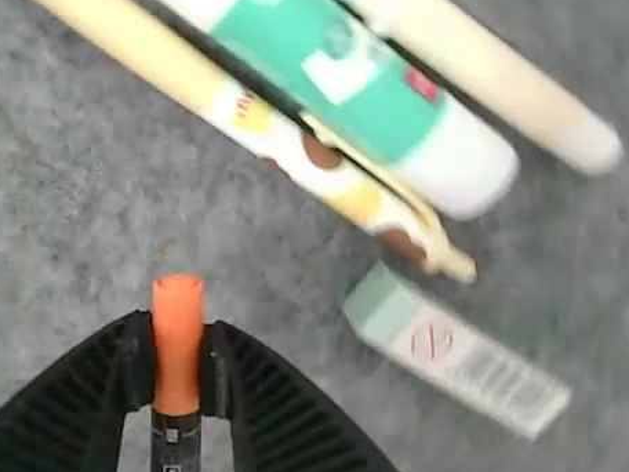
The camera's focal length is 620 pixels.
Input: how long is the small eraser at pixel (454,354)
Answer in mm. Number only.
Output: 61
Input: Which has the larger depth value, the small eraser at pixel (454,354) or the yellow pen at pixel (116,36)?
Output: small eraser
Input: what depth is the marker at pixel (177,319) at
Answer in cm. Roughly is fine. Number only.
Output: 12
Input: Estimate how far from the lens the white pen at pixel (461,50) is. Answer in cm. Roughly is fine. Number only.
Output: 14
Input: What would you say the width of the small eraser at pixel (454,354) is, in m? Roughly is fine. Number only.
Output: 0.02
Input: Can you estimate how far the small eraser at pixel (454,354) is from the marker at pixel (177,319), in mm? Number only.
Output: 75
